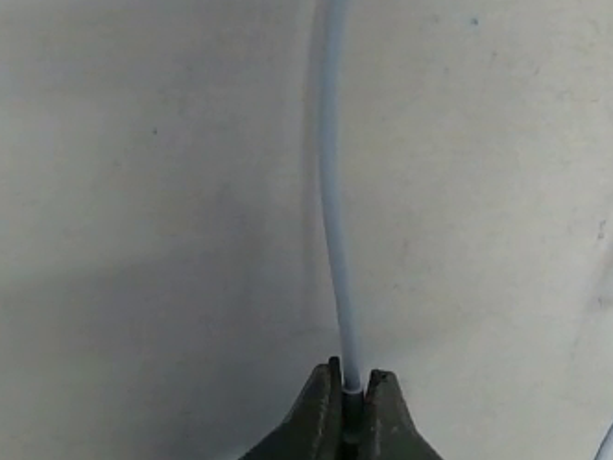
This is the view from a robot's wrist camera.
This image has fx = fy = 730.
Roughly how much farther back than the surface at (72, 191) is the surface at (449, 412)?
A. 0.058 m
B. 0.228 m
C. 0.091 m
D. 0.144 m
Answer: A
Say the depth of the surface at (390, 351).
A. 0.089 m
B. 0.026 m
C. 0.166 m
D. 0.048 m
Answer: C
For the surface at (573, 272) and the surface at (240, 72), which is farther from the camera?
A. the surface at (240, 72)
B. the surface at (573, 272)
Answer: B
